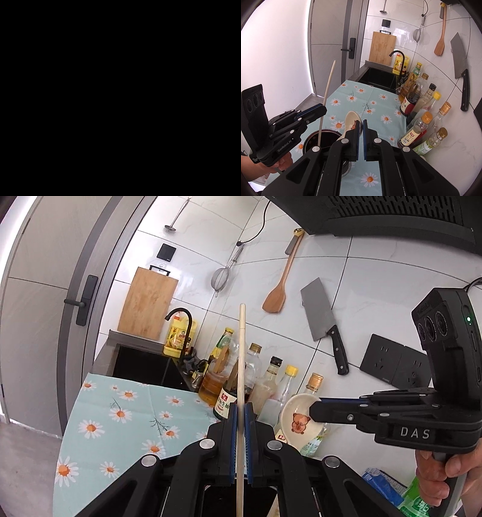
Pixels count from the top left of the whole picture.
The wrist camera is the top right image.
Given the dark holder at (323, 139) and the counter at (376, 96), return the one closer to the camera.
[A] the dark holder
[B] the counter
[A] the dark holder
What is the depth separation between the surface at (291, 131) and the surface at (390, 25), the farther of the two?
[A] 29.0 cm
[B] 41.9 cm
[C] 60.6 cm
[C] 60.6 cm
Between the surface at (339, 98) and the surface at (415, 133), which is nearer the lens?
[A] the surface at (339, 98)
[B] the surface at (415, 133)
[B] the surface at (415, 133)
